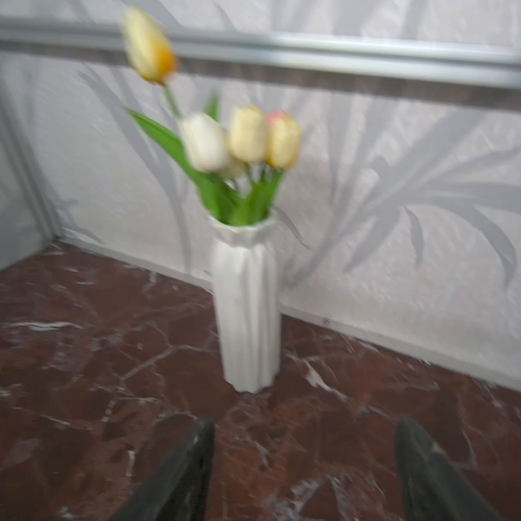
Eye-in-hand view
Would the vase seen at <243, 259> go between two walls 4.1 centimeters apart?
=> No.
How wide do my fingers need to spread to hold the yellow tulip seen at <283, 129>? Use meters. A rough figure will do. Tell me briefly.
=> The yellow tulip seen at <283, 129> is roughly 0.03 meters across.
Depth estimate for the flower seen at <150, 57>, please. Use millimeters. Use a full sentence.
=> In this image, the depth of the flower seen at <150, 57> is roughly 229 millimeters.
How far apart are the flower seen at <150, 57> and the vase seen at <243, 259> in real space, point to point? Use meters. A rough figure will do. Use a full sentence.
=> A straight line from the flower seen at <150, 57> to the vase seen at <243, 259> would be 0.18 meters long.
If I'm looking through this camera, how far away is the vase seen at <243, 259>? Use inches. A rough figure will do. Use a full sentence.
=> The vase seen at <243, 259> lies at roughly 12 inches from the camera.
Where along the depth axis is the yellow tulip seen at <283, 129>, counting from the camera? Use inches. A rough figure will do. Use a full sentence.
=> Looking through the camera, the yellow tulip seen at <283, 129> is about 10 inches away.
